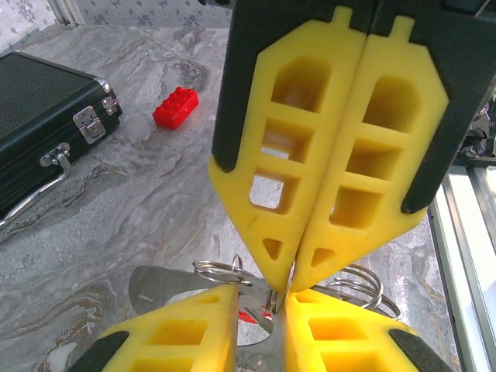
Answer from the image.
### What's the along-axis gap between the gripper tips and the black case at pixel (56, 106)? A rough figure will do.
26 cm

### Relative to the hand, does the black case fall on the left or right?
left

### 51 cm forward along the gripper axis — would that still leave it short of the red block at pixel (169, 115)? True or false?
false

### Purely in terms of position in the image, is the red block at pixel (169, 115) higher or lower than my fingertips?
higher

